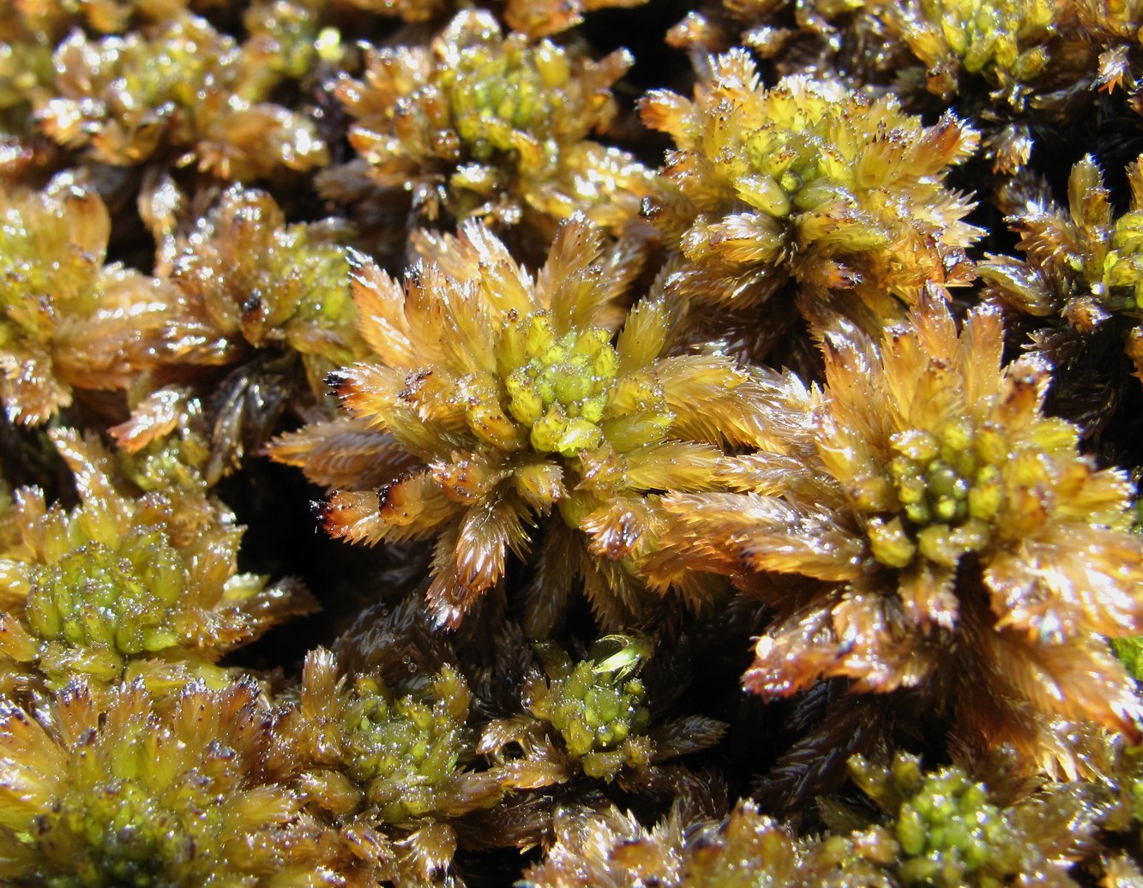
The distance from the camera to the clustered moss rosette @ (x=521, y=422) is 5 centimetres.
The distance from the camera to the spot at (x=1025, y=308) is 5 centimetres.
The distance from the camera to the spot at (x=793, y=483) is 5 centimetres.
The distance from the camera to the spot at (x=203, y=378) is 6 centimetres.
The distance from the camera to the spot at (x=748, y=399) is 5 centimetres.
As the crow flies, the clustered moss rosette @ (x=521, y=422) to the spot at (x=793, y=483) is 1 centimetre.
